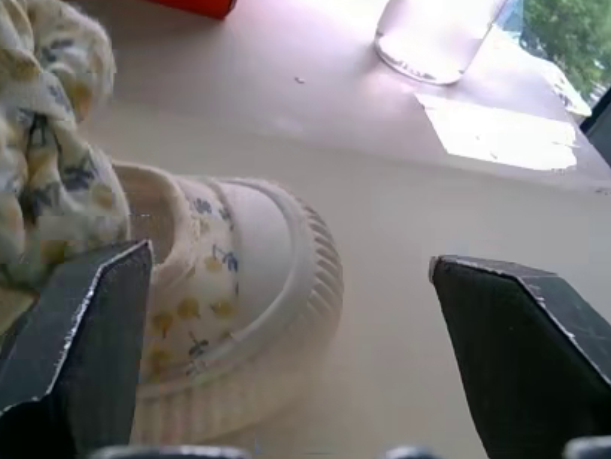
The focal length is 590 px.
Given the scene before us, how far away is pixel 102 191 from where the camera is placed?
0.331 ft

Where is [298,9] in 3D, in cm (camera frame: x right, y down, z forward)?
(-0.5, -15.8, 42.5)

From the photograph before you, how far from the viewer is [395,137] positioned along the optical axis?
332mm

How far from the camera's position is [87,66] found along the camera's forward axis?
0.117 m

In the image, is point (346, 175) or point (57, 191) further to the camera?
point (346, 175)

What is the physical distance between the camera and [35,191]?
0.302 ft

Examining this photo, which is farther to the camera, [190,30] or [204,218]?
[190,30]

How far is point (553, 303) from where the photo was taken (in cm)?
7.6

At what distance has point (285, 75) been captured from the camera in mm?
345

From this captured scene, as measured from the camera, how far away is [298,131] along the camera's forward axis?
0.300 metres

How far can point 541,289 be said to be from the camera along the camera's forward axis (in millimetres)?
79

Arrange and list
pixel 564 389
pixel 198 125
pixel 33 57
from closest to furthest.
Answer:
pixel 564 389 < pixel 33 57 < pixel 198 125

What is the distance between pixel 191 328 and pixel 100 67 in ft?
0.211

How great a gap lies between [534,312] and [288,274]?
0.091 metres

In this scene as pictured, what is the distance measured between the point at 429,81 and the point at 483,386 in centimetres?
33.6

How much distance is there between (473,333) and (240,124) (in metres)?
0.210

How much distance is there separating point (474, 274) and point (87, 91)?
83 mm

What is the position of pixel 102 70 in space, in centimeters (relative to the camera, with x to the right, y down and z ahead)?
(-4.3, -3.4, 12.1)

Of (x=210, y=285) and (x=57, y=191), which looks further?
(x=210, y=285)

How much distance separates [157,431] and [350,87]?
26.8 cm

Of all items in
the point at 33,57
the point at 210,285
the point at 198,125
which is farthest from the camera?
the point at 198,125

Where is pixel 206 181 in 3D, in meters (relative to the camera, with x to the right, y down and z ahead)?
(-0.029, -0.014, 0.173)

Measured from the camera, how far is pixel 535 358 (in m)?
0.076
